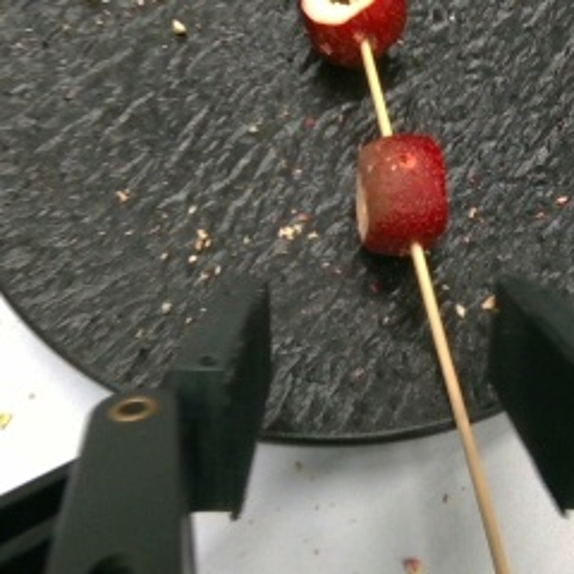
Suppose two grippers wait at opposite side edges of the image. Which one, left or right, has the longer reach to the rough black round plate near [154, 144]?
a. right
b. left

a.

Because of the red apple chunk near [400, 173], which side of the frame is the safe lane, right or left?
a. right
b. left

b.

Someone sees this photo reflected in a mirror. Which half, left or right, should they look at to find the part of the rough black round plate near [154, 144]?
a. left
b. right

b.

